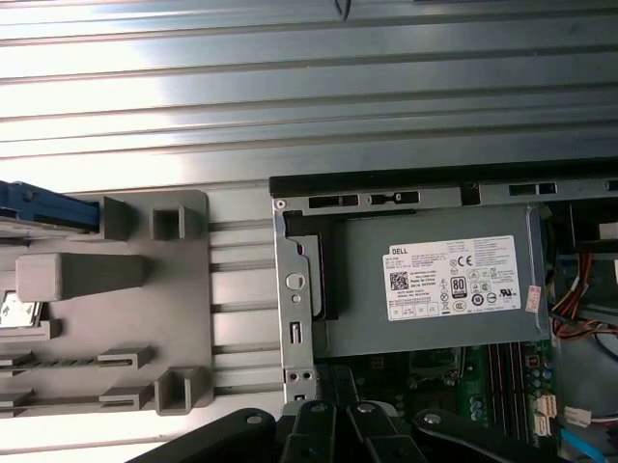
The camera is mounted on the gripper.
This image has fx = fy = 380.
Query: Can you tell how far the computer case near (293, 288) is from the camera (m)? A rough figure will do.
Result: 0.20 m
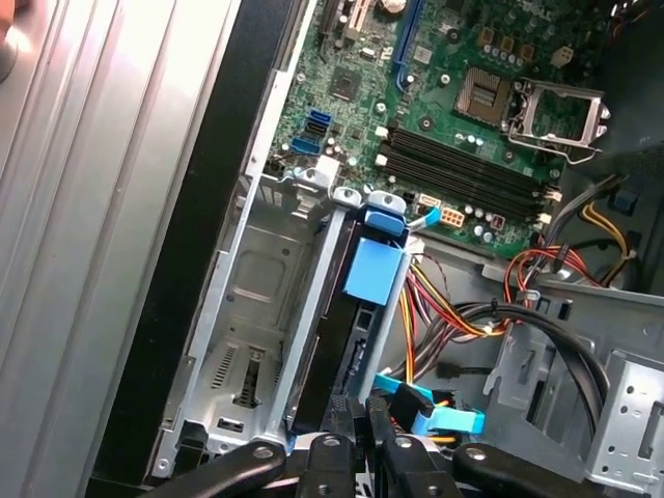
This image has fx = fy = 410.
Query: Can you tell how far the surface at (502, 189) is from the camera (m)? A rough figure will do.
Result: 0.34 m
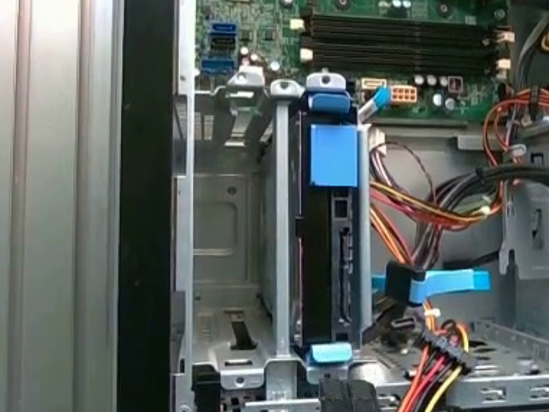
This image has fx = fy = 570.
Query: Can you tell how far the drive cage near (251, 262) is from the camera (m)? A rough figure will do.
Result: 0.39 m
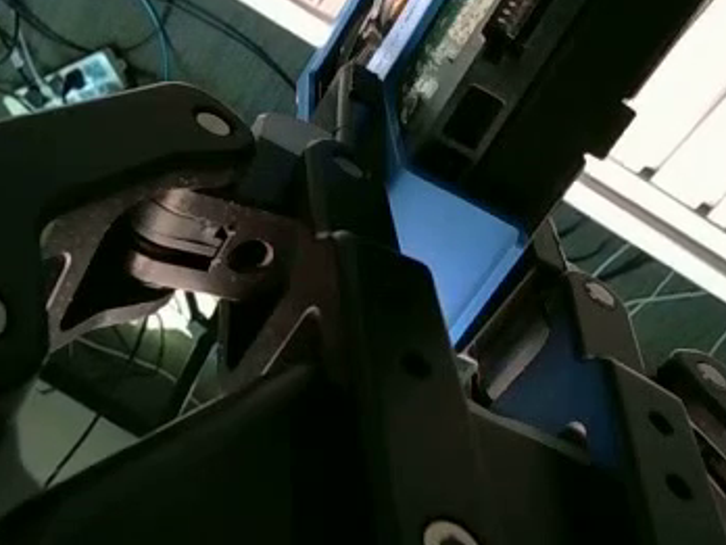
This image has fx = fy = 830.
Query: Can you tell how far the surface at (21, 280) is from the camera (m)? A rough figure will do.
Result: 0.07 m
